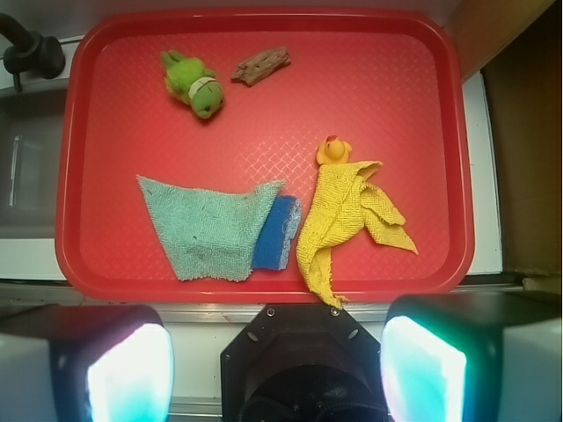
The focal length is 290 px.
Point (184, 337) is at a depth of 29.5 cm.
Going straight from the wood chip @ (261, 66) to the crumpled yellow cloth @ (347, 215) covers 18.2 cm.
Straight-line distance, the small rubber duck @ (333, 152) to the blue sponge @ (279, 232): 9.4 cm.
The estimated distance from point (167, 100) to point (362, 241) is 25.3 cm.
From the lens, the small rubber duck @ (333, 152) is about 28.1 cm away.
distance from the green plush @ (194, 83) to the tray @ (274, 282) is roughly 21.2 cm
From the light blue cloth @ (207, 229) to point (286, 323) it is 11.7 cm.
